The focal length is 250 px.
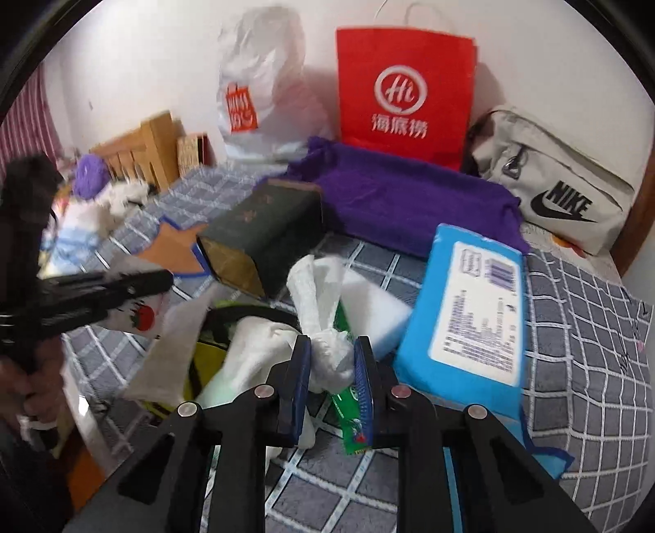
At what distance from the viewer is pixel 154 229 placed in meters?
0.329

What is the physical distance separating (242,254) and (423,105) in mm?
356

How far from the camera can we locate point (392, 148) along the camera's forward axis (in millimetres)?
394

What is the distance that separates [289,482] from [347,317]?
12.3cm

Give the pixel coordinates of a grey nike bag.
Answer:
(561, 185)

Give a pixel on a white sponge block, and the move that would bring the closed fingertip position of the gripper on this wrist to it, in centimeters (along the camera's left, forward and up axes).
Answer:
(373, 304), offset (-2.8, 4.8, 1.9)

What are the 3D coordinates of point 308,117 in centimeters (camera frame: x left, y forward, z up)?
(4.5, 39.3, 29.4)

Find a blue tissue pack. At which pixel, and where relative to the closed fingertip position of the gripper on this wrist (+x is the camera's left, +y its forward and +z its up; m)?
(475, 312), offset (-0.095, 0.021, 0.014)

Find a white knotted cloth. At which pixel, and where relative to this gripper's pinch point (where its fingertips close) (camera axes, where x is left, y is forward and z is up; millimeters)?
(324,324), offset (6, 18, 10)

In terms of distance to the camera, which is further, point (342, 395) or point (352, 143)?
point (352, 143)

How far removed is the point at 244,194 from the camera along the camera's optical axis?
1.248ft

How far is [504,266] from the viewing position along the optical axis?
0.176m

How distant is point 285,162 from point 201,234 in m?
0.307

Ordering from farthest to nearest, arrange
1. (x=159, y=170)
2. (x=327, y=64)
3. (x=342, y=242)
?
(x=159, y=170), (x=327, y=64), (x=342, y=242)

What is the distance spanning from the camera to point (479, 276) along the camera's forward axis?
17.0 cm

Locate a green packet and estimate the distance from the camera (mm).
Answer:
[352, 414], 135 mm

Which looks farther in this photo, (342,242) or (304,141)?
(304,141)

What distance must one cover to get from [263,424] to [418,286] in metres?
0.208

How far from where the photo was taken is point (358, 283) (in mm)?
192

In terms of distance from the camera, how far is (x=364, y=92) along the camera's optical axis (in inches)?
13.48

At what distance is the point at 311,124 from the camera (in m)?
0.404

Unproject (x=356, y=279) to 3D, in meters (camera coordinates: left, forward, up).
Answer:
(-0.018, 0.194, 0.000)
